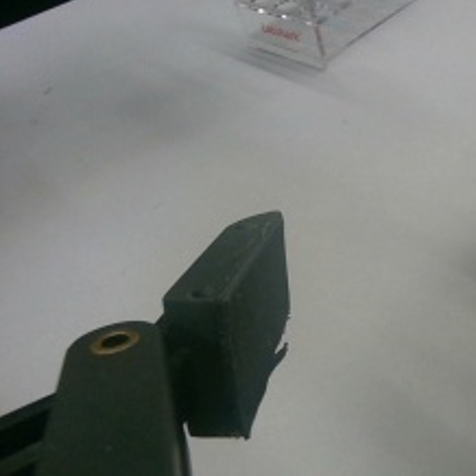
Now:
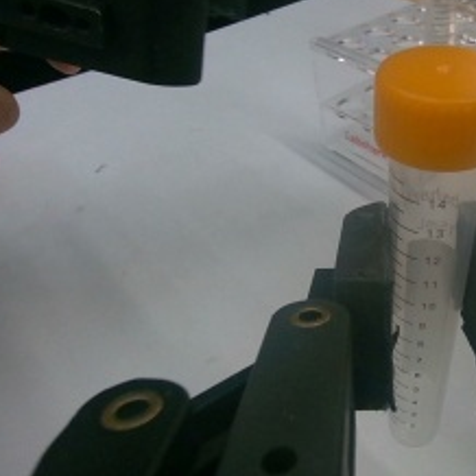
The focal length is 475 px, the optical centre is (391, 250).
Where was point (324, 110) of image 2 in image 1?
[239, 7]
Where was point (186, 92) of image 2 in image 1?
[122, 22]
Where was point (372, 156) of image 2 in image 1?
[288, 41]
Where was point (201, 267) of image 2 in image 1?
[145, 147]
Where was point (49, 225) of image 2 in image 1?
[8, 138]
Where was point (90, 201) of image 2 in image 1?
[43, 116]
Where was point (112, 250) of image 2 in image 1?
[66, 147]
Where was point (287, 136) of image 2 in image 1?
[215, 43]
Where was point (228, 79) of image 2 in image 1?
[159, 7]
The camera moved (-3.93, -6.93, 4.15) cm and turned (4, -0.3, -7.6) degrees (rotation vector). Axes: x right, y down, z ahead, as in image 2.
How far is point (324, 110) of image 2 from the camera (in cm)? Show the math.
Match in image 1: (239, 7)
Lens distortion: small
With the camera's turn undone = (239, 7) rotated by (-4, 0.3, 7.6) degrees = (277, 31)
Disparity in y = 31 - 110 = -79 px
Pixels from centre = 31 - 250 = -219 px
Depth = (focal length · move down - pixels from centre · move ahead) / disparity = (475 · (-6.93) - (-219) · 4.15) / (-79) = (-3291.75 - (-908.85)) / (-79) = -2382.9 / (-79) = 30.2 cm
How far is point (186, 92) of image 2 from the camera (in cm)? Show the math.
Match in image 1: (122, 22)
Lens distortion: small
With the camera's turn undone = (122, 22) rotated by (-4, 0.3, 7.6) degrees = (163, 30)
Disparity in y = 30 - 92 = -62 px
Pixels from centre = 30 - 250 = -220 px
Depth = (focal length · move down - pixels from centre · move ahead) / disparity = (475 · (-6.93) - (-220) · 4.15) / (-62) = (-3291.75 - (-913)) / (-62) = -2378.75 / (-62) = 38.4 cm
